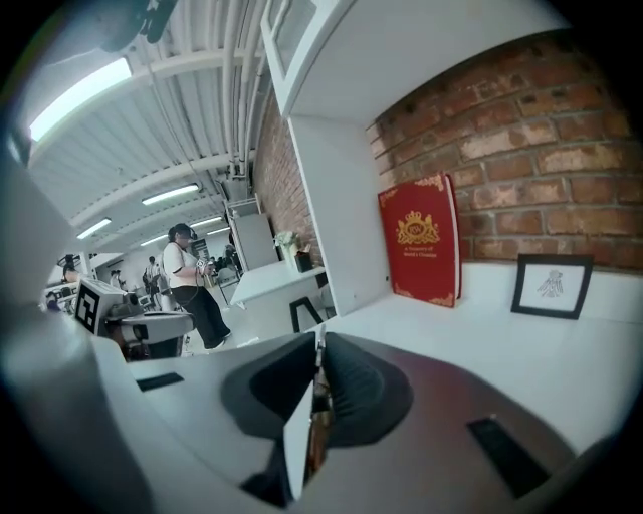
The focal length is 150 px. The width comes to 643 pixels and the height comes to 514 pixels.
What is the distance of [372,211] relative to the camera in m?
0.39

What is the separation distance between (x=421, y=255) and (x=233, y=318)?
2.82m

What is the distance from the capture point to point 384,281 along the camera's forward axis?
1.400ft

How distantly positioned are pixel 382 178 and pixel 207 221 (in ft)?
16.03

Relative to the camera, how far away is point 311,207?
1.041 feet

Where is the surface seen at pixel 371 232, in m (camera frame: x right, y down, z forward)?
(0.127, -0.071, 0.393)

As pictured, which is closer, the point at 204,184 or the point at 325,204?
the point at 325,204

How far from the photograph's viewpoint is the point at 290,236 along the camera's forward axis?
1.11 metres

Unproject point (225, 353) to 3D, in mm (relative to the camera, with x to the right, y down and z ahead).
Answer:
(-52, 50, 64)

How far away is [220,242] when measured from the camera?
12.833 ft

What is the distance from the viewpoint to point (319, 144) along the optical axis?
1.022 ft

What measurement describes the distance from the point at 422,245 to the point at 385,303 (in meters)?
0.17

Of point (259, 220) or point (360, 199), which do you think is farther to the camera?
point (259, 220)

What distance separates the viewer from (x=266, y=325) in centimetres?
81.5

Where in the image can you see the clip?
[318, 402]

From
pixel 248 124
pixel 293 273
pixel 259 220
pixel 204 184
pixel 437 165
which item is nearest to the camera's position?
pixel 437 165

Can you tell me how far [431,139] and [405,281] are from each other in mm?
389

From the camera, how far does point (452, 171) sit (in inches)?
10.98
